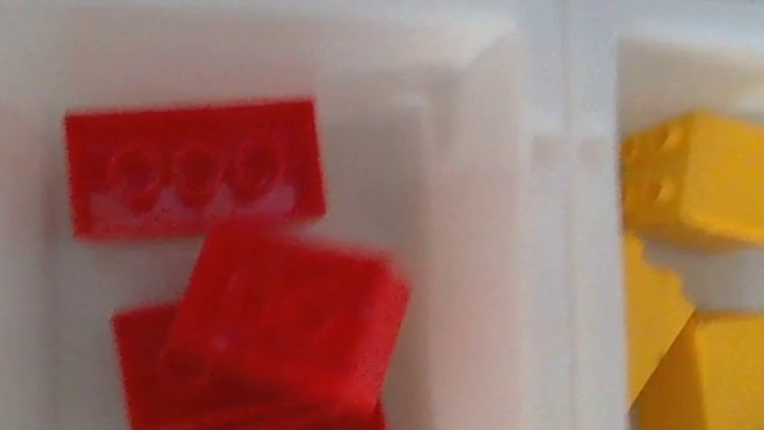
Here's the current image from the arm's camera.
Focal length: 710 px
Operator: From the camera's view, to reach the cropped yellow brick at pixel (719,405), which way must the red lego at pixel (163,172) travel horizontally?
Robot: right
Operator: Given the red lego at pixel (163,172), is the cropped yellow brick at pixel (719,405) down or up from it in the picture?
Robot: down
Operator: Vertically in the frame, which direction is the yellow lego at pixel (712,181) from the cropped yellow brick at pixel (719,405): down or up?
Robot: up
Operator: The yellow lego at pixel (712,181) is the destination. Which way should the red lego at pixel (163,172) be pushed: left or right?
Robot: right
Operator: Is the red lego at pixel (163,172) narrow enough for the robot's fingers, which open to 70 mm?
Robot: yes
